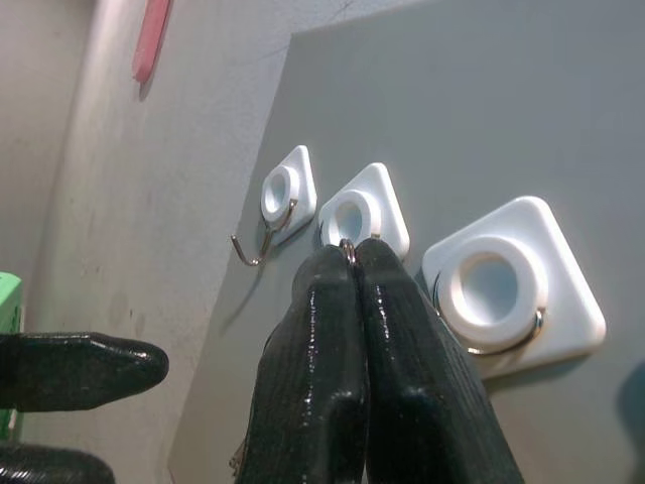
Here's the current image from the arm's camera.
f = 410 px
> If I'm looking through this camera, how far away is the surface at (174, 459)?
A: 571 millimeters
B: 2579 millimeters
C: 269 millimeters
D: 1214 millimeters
C
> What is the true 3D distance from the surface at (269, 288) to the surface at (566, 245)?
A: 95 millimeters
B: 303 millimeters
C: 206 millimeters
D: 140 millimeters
D
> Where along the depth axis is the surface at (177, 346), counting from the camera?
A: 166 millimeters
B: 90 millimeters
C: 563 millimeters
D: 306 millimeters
D
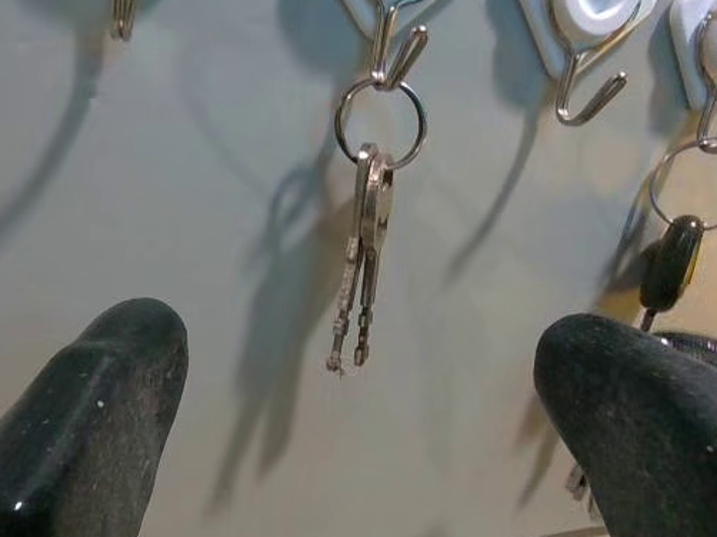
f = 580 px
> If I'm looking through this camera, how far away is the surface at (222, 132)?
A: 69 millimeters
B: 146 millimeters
B
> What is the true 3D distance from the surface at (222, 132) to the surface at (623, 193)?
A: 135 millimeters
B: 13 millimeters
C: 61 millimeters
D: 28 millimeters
A
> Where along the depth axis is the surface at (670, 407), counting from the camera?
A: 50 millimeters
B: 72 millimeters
B
